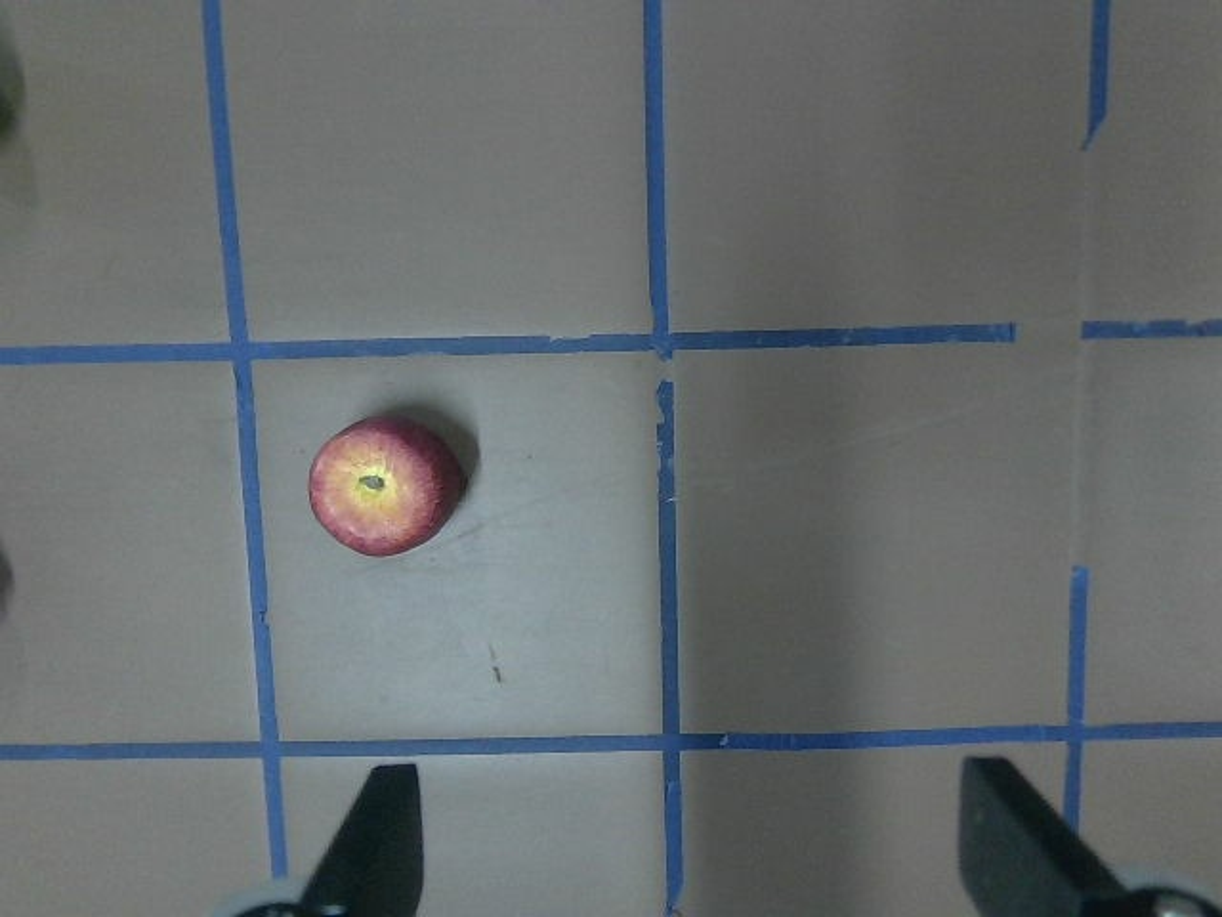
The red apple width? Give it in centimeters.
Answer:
7.4
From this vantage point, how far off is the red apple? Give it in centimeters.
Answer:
44.9
